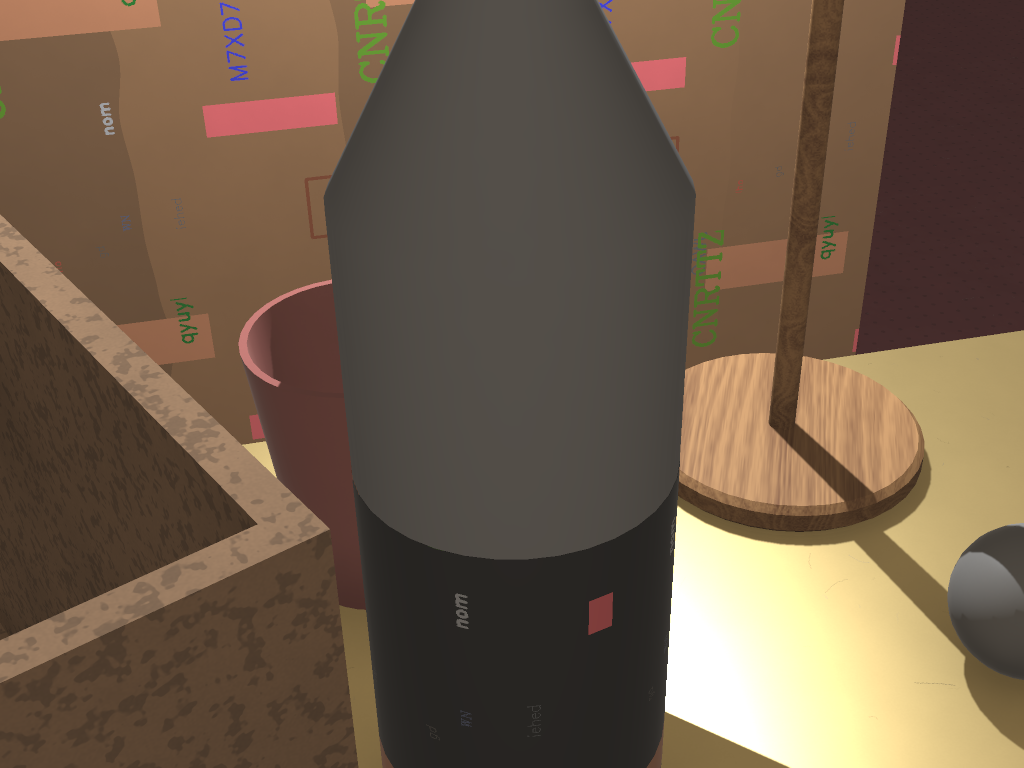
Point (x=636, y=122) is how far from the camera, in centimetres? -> 29.7 centimetres
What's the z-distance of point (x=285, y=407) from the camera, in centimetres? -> 48.0 centimetres
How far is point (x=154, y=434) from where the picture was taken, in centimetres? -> 27.0 centimetres
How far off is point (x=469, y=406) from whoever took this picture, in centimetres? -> 30.5 centimetres
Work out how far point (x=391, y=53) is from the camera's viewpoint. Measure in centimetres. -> 30.2 centimetres
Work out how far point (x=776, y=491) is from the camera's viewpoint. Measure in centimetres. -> 57.7 centimetres
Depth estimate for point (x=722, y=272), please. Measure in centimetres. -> 108.3 centimetres
